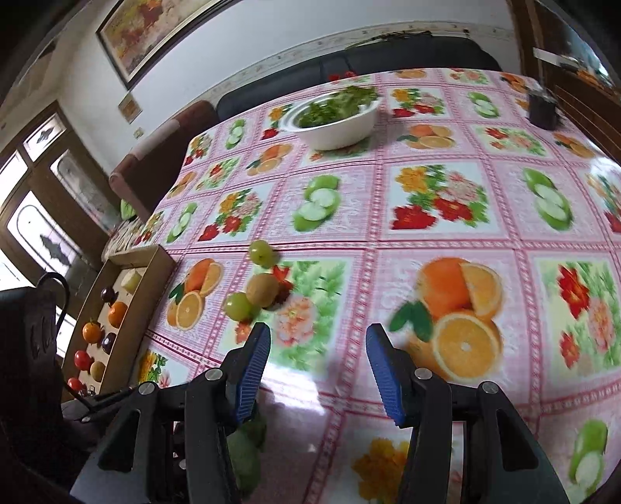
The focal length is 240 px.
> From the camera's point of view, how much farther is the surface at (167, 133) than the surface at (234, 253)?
~88.4 cm
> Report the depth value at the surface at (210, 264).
~25.1 cm
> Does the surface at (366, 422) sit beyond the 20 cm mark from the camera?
no
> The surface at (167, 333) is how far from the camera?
~21.1 cm
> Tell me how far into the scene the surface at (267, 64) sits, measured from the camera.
~117.3 cm
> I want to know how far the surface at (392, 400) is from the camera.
~7.3 cm
